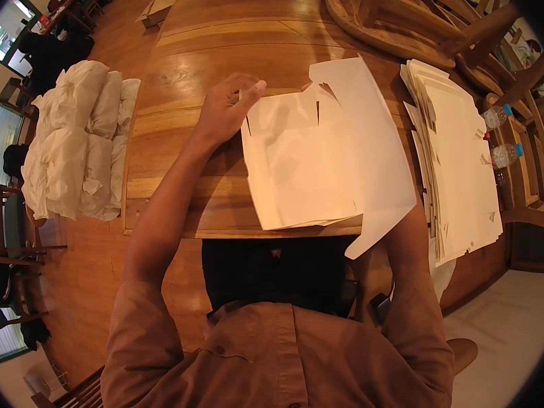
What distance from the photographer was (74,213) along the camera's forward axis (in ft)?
1.044

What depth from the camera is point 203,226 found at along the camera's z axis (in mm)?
333

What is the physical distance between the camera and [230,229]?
33.5 centimetres

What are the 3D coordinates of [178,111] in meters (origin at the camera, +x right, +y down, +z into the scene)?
(-0.182, -0.184, 0.355)

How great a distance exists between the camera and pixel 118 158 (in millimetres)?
465

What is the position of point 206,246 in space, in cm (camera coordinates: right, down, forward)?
(-17.9, 12.0, 55.5)

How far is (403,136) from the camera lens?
1.173ft

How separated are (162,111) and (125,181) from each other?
0.533 ft

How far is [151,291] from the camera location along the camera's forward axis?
258 mm

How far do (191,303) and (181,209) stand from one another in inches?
39.93

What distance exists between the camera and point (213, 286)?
555 millimetres

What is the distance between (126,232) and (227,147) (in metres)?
0.256

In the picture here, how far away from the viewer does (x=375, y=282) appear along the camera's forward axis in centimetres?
60.4

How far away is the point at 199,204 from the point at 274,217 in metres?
0.125

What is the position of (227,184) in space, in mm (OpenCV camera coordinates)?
(-73, -31, 338)

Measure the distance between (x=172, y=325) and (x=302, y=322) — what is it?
0.686 feet

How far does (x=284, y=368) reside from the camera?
19.5 cm

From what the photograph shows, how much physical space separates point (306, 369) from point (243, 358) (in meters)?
0.084
